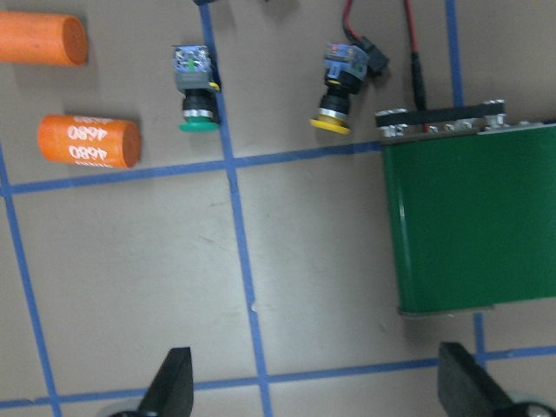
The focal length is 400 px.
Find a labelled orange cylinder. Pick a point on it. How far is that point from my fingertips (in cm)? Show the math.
Where the fingertips would meet: at (311, 354), depth ≈ 16.0 cm
Labelled orange cylinder: at (70, 139), depth ≈ 37.3 cm
Ahead = object depth - fingertip depth = 37.3 - 16.0 = 21.3 cm
Right of the fingertips ≈ -20.7 cm
Down from the fingertips ≈ -12.3 cm
Total distance = √(ahead² + right² + down²) = √(21.3² + (-20.7)² + (-12.3)²) = 32.1 cm
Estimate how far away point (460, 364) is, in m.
0.13
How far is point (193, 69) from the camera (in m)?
0.38
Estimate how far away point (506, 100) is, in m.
0.40
